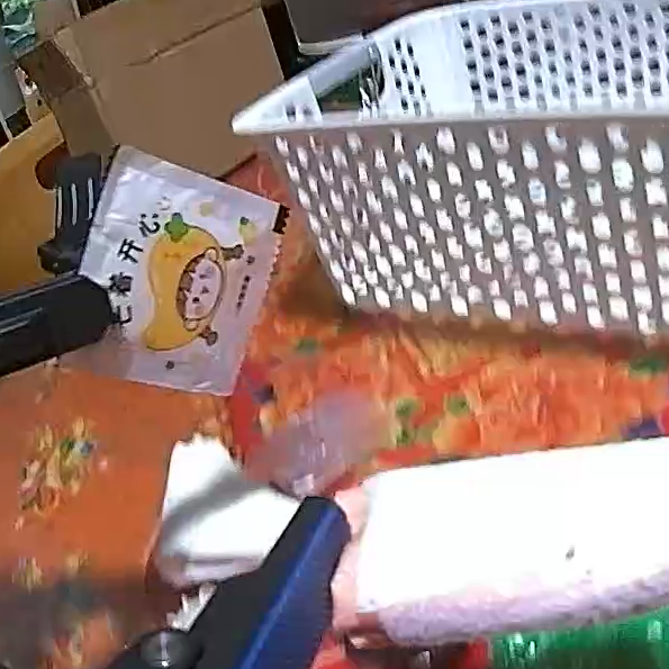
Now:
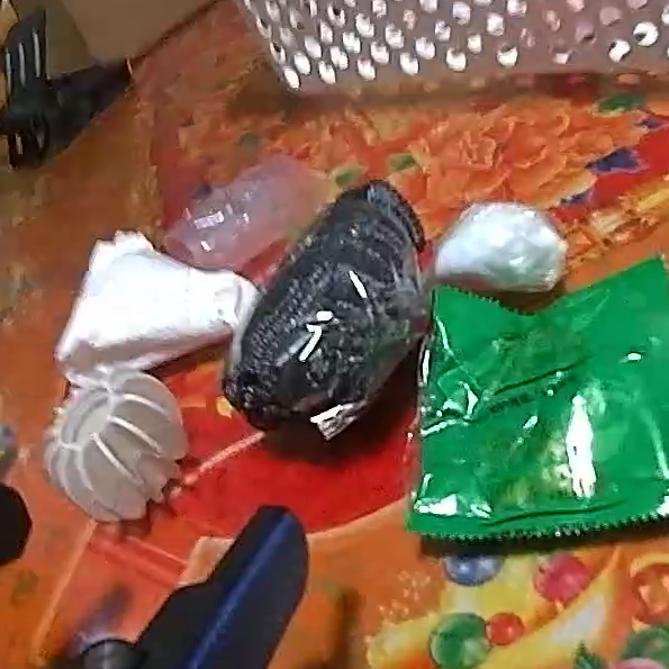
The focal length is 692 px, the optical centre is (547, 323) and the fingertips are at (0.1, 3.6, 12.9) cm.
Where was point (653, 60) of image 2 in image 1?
out of view
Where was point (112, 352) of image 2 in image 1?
[203, 560]
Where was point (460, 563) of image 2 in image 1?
out of view
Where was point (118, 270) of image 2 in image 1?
[202, 479]
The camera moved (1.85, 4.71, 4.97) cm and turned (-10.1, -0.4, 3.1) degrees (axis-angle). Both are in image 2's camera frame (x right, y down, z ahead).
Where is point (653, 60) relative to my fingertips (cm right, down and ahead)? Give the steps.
Match in image 1: out of view, so can't triangulate
Depth: about 24.5 cm
Right of the camera: about 4.0 cm
Down from the camera: about -9.9 cm
Offset = (right, down, depth) - fingertips = (4.0, -9.9, 24.5) - (0.1, 3.6, 12.9) = (3.9, -13.5, 11.6) cm
If I closed now, would that point be between the fingertips? no
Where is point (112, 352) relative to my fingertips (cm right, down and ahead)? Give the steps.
Match in image 1: (203, 560)
Lens distortion: too large to triangulate
Depth: about 19.6 cm
Right of the camera: about -14.4 cm
Down from the camera: about 1.0 cm
Offset = (right, down, depth) - fingertips = (-14.4, 1.0, 19.6) - (0.1, 3.6, 12.9) = (-14.5, -2.6, 6.7) cm
If I closed now, would that point be between the fingertips? no
